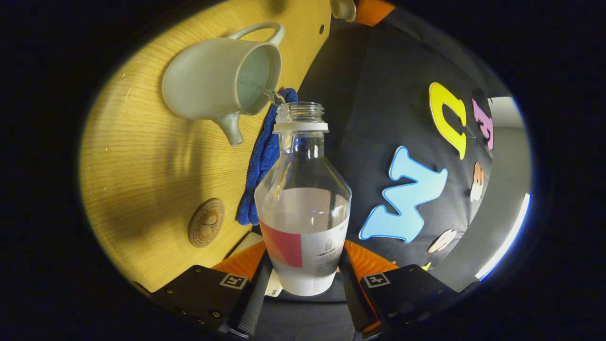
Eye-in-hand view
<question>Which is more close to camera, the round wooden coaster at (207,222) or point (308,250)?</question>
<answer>Point (308,250).</answer>
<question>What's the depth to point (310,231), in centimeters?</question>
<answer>6.8 centimeters.</answer>
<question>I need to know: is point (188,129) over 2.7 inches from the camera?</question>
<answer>Yes.</answer>
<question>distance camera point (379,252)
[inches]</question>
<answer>19.1 inches.</answer>
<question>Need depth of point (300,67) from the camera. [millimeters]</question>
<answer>284 millimeters.</answer>
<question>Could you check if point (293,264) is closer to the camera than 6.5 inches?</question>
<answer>Yes.</answer>
